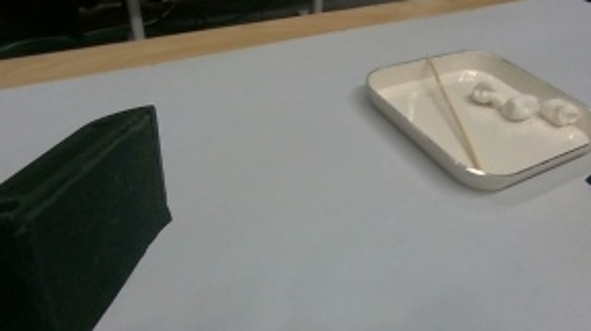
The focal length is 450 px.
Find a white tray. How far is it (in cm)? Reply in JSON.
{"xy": [524, 146], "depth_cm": 33.5}
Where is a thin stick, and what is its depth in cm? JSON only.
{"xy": [466, 136], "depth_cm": 33.6}
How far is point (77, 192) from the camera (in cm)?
6.6
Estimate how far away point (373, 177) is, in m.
0.296
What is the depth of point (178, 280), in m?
0.221
